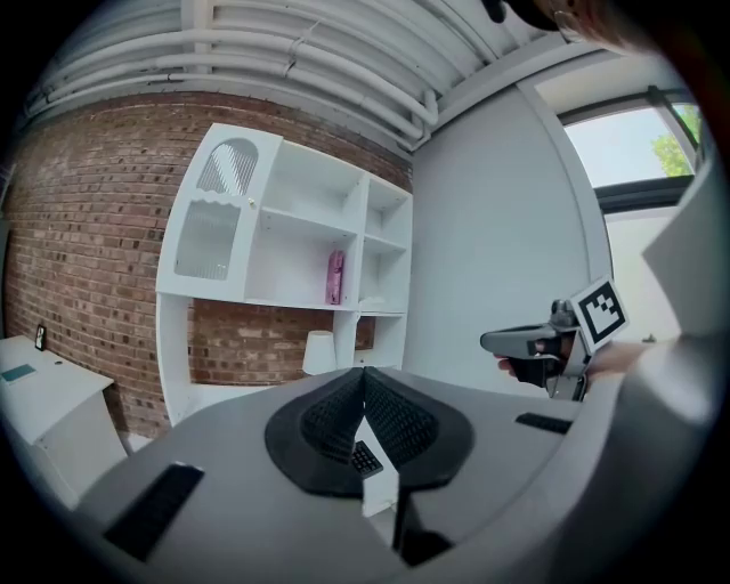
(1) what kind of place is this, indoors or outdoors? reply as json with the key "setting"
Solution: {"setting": "indoors"}
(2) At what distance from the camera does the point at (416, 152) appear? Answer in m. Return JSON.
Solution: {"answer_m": 1.297}
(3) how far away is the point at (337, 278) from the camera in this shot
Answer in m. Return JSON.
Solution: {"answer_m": 0.738}
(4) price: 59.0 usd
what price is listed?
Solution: the listed price is 59.0 usd.
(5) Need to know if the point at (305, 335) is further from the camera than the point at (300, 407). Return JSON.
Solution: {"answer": true}
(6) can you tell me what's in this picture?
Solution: it's a fisheye view past a gripper's dark jaws into a room with a brick wall, a white shelf unit, a small white lamp and a window, with another handheld device on the right.
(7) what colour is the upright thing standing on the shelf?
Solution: pink
